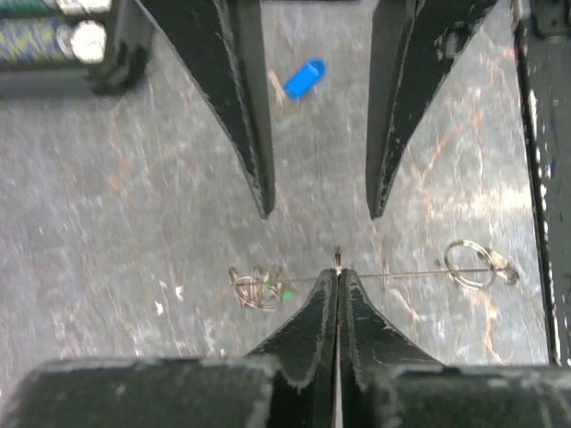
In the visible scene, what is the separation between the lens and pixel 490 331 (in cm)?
34.8

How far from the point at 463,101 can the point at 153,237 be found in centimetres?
32.7

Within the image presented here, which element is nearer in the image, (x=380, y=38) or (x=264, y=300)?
(x=380, y=38)

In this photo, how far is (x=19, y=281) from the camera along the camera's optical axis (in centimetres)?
47.0

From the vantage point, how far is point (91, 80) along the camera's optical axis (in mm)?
434

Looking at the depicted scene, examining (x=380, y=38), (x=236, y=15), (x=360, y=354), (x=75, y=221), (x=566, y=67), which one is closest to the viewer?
(x=360, y=354)

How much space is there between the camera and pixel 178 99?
0.464 m

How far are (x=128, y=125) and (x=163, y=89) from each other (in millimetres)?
52

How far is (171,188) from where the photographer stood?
1.469 feet

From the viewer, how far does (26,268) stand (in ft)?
1.545

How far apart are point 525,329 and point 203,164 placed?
1.103 feet

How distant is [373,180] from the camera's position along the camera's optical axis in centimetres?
15.0

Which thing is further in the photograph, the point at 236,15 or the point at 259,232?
the point at 259,232

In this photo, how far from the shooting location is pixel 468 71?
15.51 inches

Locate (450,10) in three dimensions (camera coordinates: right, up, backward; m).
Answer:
(0.038, 0.046, -0.095)

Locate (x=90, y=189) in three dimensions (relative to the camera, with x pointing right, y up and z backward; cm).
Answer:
(-19.6, 2.5, -47.0)

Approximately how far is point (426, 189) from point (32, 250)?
15.70 inches
